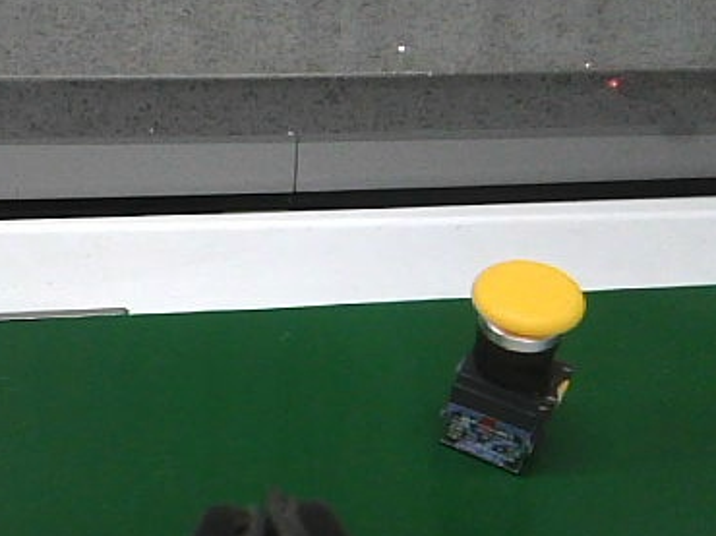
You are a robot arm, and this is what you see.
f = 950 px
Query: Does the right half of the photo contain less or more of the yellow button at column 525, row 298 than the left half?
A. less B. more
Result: B
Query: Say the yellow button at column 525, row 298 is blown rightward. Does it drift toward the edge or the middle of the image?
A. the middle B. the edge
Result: B
